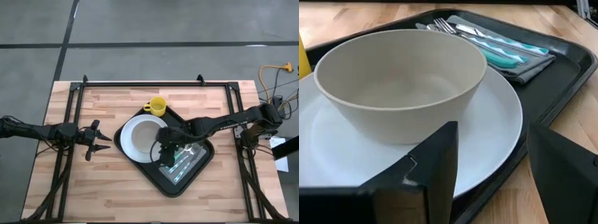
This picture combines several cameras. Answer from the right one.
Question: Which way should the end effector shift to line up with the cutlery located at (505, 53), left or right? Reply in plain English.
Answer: From the hand's current position, the cutlery located at (505, 53) is to the right.

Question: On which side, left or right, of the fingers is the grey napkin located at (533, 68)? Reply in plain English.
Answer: The grey napkin located at (533, 68) lies to the gripper's right.

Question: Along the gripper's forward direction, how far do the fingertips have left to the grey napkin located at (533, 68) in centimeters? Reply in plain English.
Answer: Along where the gripper points, the separation between its tips and the grey napkin located at (533, 68) is 28.3 centimetres.

